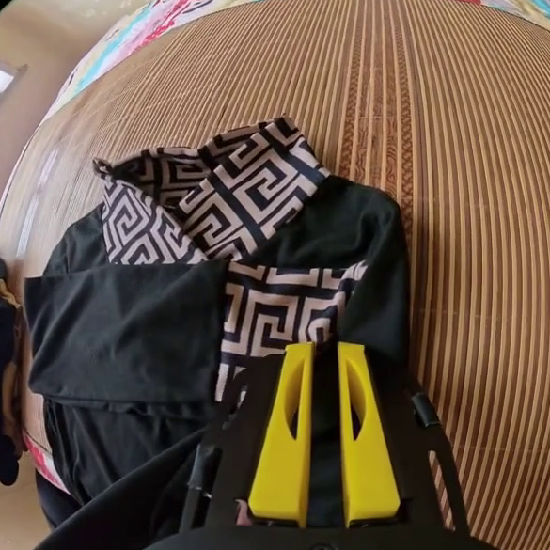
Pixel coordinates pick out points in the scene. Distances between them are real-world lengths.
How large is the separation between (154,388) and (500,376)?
27.9 cm

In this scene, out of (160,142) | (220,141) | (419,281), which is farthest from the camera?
(160,142)

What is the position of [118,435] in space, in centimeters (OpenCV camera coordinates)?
(-17.4, 15.1, 21.8)

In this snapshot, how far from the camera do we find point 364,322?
15.7cm

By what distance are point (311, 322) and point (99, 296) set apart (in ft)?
0.754

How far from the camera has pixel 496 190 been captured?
17.5 centimetres

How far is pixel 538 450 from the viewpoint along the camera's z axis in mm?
99

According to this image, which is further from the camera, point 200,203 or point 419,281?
point 200,203

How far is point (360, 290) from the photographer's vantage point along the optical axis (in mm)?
164

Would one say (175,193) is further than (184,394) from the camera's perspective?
Yes

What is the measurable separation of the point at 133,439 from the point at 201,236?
0.677ft

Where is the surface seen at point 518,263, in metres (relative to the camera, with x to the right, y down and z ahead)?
(0.187, -0.024, 0.153)

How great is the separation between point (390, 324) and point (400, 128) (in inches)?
7.59

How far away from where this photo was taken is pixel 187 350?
0.664 ft

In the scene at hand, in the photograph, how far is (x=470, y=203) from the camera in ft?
0.588

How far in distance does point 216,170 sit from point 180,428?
0.748ft

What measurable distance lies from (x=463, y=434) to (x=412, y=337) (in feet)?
0.278

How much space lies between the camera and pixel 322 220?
209 mm

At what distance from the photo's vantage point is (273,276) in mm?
206

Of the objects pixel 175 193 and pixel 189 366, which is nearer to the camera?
pixel 189 366

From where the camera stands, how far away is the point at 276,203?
225 mm

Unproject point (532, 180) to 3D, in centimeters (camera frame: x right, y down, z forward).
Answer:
(22.2, -11.0, 16.4)

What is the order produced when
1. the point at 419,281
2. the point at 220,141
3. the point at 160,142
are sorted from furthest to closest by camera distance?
the point at 160,142 > the point at 220,141 > the point at 419,281
